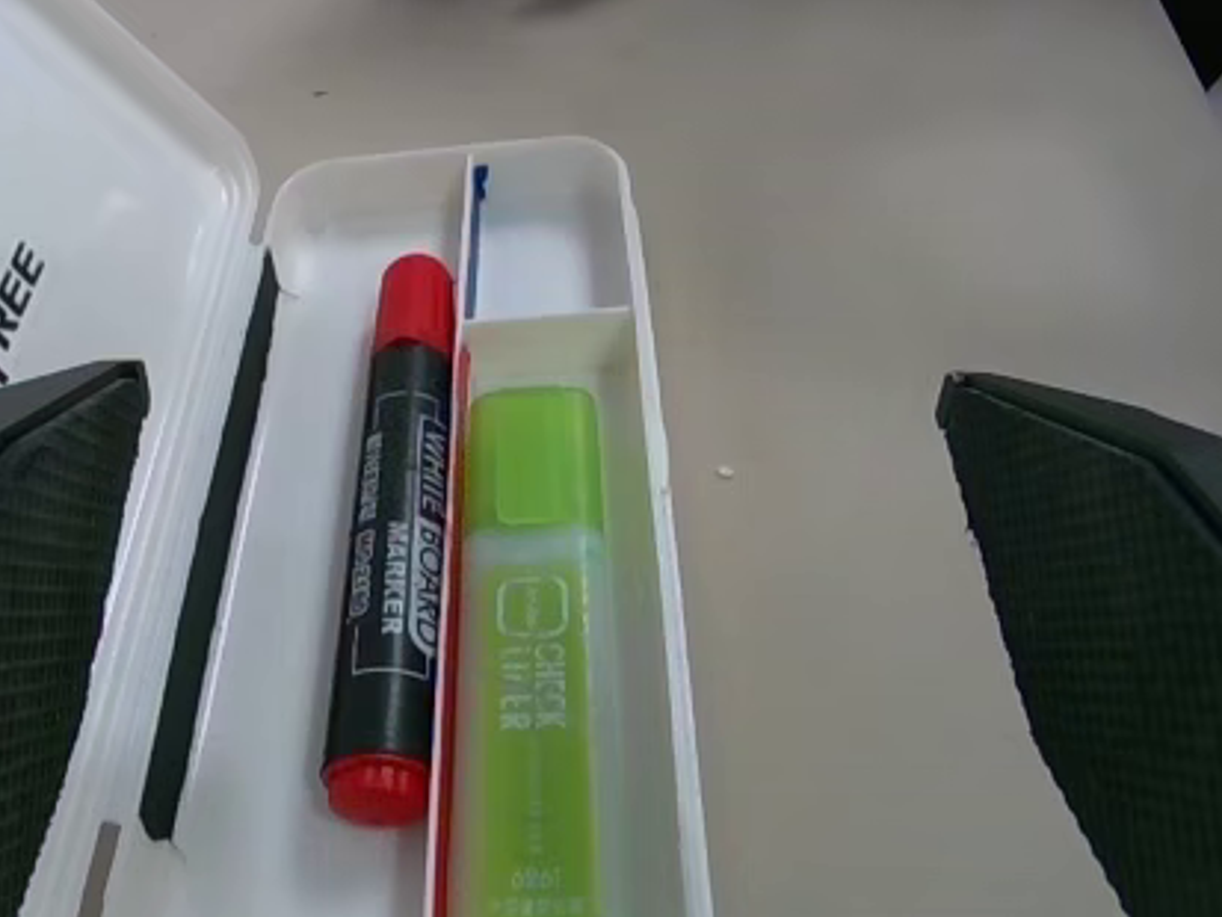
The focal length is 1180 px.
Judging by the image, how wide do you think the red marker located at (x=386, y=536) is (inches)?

0.7 inches

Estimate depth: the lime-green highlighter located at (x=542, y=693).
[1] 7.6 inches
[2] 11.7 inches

[1] 7.6 inches

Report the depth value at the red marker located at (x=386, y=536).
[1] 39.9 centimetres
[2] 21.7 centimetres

[2] 21.7 centimetres

